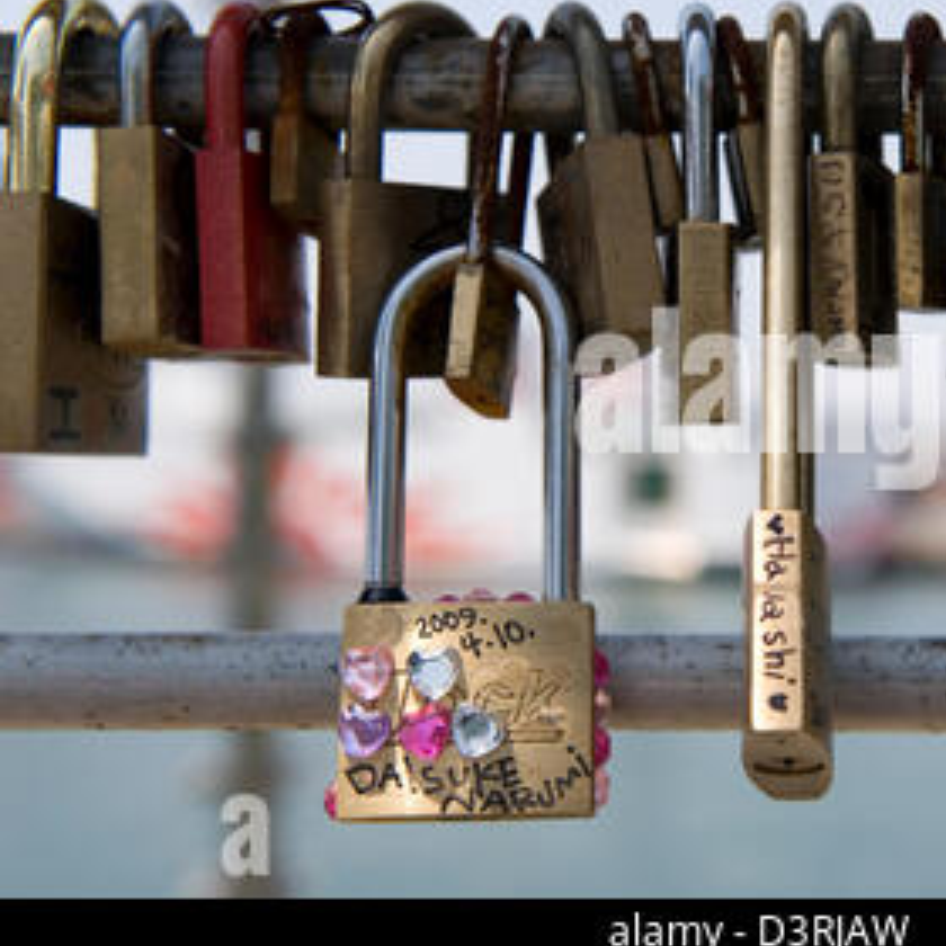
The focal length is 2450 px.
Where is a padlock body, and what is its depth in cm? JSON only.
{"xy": [788, 657], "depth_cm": 38.0}
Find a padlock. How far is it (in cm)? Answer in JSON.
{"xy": [785, 478], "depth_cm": 39.3}
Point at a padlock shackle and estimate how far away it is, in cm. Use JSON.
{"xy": [782, 268], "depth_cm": 39.6}
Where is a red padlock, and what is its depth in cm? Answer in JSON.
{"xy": [241, 221], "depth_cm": 41.5}
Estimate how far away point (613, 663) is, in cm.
39.9
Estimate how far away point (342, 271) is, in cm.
41.4
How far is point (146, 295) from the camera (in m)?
0.410
